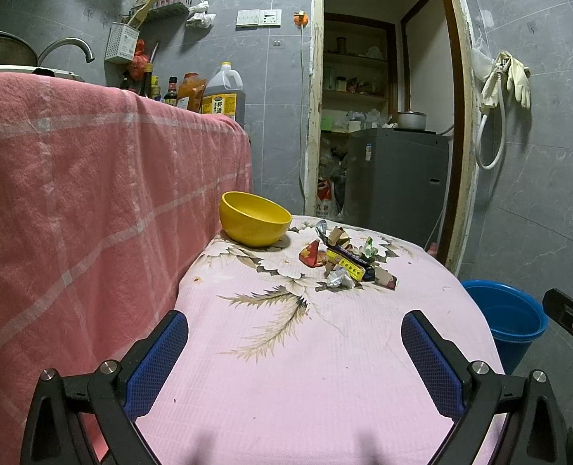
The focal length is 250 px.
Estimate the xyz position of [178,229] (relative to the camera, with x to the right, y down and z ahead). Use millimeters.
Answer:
(-149, -5, 331)

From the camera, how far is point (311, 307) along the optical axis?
293 millimetres

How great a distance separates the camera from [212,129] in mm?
429

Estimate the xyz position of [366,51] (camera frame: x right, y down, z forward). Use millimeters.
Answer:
(700, -1630, 1763)

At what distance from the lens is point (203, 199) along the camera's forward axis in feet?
1.347

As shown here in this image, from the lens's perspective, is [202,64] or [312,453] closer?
[312,453]

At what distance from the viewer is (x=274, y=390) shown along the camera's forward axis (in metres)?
0.180

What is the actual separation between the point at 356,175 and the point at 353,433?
4.910 feet

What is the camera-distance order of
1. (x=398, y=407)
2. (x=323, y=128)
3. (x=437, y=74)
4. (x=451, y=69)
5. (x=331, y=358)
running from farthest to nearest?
(x=323, y=128), (x=437, y=74), (x=451, y=69), (x=331, y=358), (x=398, y=407)

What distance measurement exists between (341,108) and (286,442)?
2.312m

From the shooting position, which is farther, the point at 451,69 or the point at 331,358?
the point at 451,69

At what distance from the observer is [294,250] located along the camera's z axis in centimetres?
47.0

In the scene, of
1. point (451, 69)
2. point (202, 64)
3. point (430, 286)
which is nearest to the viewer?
point (430, 286)

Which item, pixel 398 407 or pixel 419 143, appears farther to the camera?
pixel 419 143

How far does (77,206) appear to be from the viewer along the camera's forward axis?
136 millimetres

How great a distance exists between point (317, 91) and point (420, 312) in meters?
0.905

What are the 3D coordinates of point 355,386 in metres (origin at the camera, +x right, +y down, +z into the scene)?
(0.059, 0.132, 0.184)

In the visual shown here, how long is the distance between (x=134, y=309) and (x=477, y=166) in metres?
1.225

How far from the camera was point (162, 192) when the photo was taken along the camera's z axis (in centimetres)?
27.3

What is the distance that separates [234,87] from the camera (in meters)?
0.694

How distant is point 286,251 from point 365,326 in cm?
22.6

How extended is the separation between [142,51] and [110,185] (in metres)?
0.965

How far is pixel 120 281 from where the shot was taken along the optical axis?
195 millimetres
